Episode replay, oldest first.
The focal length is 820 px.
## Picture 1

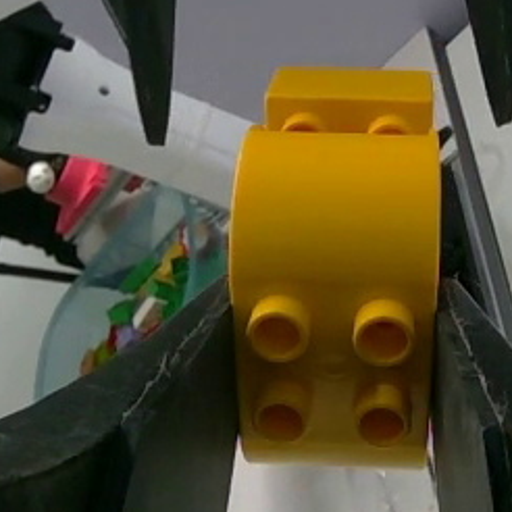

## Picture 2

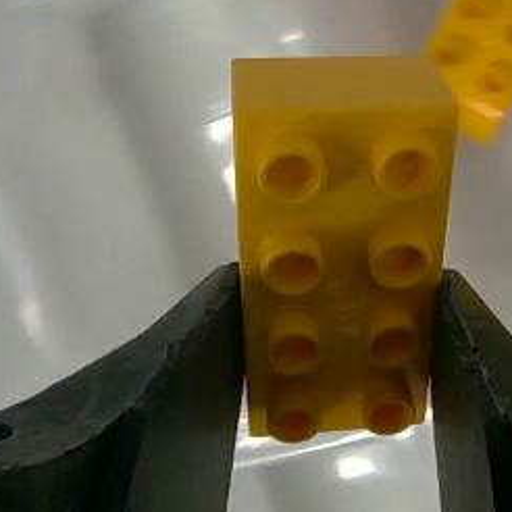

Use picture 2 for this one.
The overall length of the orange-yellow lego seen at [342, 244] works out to 6.2 cm.
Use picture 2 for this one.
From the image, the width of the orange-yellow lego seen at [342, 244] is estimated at 3.0 cm.
